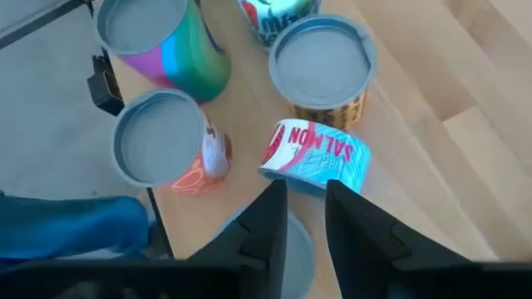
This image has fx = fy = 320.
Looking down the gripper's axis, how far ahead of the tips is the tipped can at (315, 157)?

2.6 in ahead.

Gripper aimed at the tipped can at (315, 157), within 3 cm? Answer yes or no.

yes

